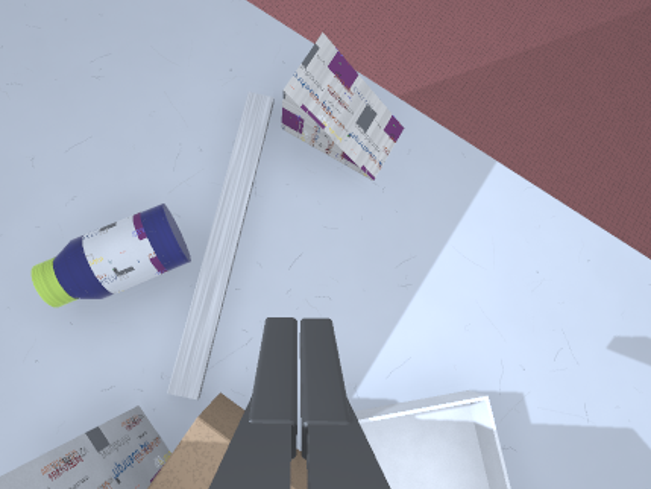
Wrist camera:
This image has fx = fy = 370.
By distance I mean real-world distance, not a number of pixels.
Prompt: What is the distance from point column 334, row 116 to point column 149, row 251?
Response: 6.2 inches

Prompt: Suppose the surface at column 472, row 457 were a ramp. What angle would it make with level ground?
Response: 1°

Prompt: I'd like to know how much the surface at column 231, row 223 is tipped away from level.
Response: 1°

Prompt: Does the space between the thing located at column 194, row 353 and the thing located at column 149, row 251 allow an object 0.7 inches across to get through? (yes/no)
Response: no

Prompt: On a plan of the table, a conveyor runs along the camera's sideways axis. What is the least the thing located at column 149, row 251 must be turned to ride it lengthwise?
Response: 26°

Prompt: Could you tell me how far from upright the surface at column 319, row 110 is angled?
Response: 61°

